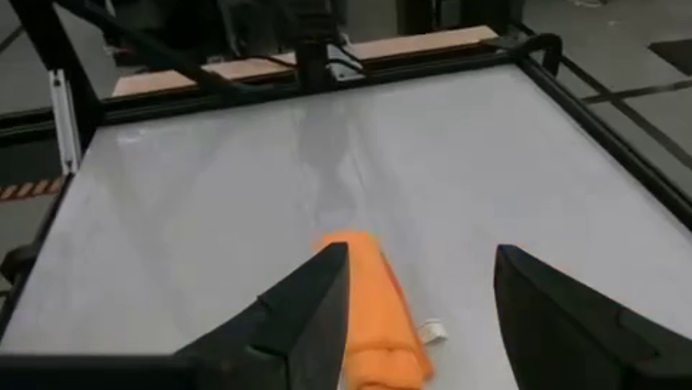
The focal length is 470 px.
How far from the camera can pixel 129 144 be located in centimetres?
72.7

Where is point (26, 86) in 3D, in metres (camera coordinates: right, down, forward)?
(-1.695, -0.579, 2.574)

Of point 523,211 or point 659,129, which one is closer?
point 523,211

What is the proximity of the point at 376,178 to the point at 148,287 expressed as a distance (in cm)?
29.6

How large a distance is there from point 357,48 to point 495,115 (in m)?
0.340

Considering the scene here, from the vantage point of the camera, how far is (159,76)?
0.881 metres

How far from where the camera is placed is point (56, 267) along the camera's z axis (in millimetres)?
548

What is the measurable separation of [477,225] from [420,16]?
6.627ft

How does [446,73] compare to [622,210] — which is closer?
[622,210]

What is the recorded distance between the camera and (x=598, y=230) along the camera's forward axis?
51.3cm

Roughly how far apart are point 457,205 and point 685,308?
256 mm

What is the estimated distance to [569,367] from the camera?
7.0 centimetres

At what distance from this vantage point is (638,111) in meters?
2.123

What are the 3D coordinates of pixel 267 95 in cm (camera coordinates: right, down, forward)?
(-13.0, -16.7, 78.3)

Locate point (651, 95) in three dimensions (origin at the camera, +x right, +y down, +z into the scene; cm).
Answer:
(155.2, -50.6, 221.7)

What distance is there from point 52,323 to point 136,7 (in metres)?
2.235

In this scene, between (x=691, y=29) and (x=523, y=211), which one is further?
(x=691, y=29)

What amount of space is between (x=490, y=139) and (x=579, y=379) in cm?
62.6

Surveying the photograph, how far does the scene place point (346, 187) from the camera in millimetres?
609

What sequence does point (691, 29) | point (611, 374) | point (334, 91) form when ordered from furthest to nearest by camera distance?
point (691, 29)
point (334, 91)
point (611, 374)

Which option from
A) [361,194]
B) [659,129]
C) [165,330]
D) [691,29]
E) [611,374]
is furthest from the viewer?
[691,29]

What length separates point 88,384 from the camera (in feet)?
0.122

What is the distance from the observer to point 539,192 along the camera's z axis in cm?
56.8
